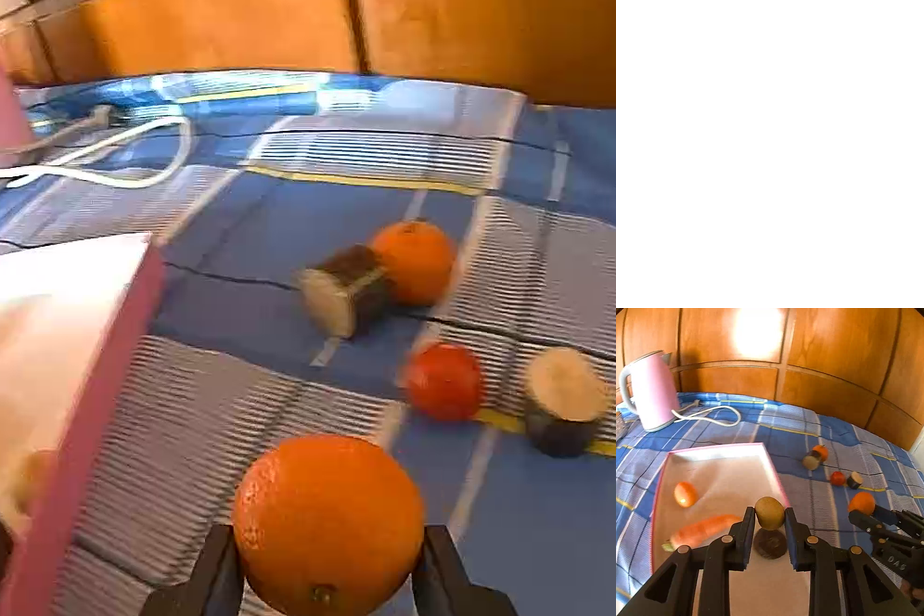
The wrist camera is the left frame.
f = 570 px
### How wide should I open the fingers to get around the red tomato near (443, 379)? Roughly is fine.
3 cm

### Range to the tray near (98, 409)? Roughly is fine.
22 cm

